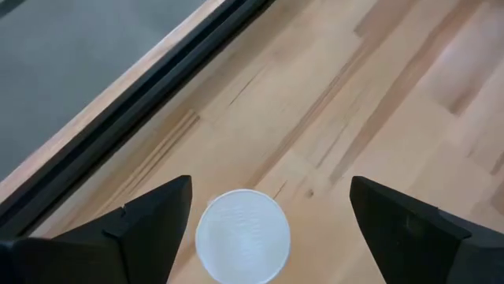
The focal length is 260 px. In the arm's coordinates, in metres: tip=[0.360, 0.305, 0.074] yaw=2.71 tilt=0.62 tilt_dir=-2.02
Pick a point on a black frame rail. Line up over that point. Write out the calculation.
Black frame rail: at (149, 86)
Spot straight below the gripper: (274, 191)
Error right in the image ≈ -0.088 m
Error up in the image ≈ 0.083 m
Image right, in the arm's axes = (cos(yaw), sin(yaw)) = (cos(2.71), sin(2.71)) = (-0.908, 0.418)
Image up, in the arm's axes = (-sin(yaw), cos(yaw)) = (-0.418, -0.908)
Move = error right * image right + error up * image up = -0.088 * (-0.908, 0.418) + 0.083 * (-0.418, -0.908) = (0.045, -0.112) m
Goal = tip + move = (0.360, 0.305) + (0.045, -0.112) = (0.405, 0.193) m
Distance to move = sqrt(0.045^2 + (-0.112)^2) = 0.121 m
Lined up before moving (within 0.02 m)? 0.121 >= 0.02, so no
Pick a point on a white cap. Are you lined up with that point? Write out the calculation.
White cap: at (241, 235)
Spot straight below the gripper: (274, 191)
Error right in the image ≈ -0.015 m
Error up in the image ≈ -0.020 m
Image right, in the arm's axes = (cos(yaw), sin(yaw)) = (cos(2.71), sin(2.71)) = (-0.908, 0.418)
Image up, in the arm's axes = (-sin(yaw), cos(yaw)) = (-0.418, -0.908)
Move = error right * image right + error up * image up = -0.015 * (-0.908, 0.418) + (-0.020) * (-0.418, -0.908) = (0.022, 0.012) m
Goal = tip + move = (0.360, 0.305) + (0.022, 0.012) = (0.382, 0.317) m
Distance to move = sqrt(0.022^2 + 0.012^2) = 0.025 m
Lined up (within 0.02 m)? 0.025 >= 0.02, so no
